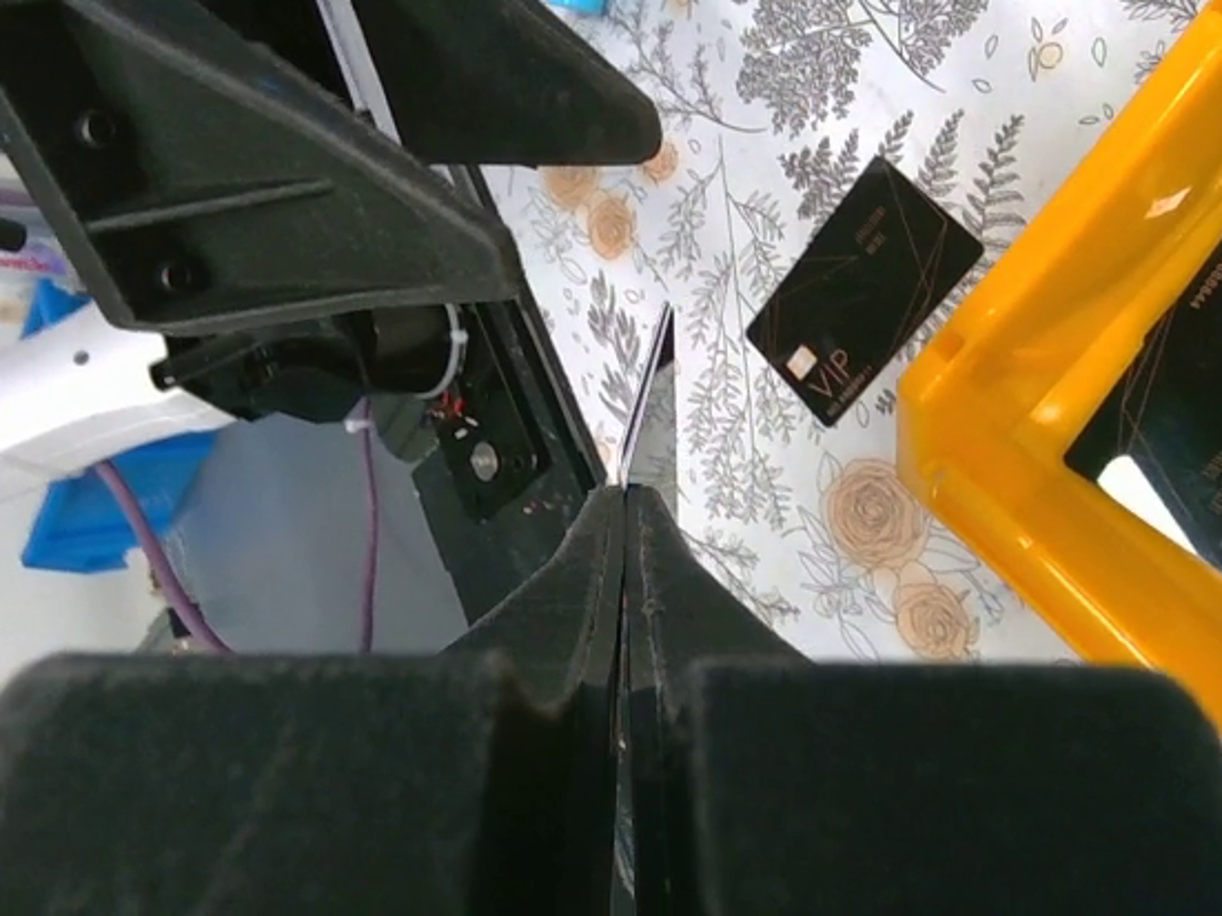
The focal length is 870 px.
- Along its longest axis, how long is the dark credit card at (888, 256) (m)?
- It measures roughly 0.084 metres.
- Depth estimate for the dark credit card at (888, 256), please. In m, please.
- I'd estimate 0.304 metres.
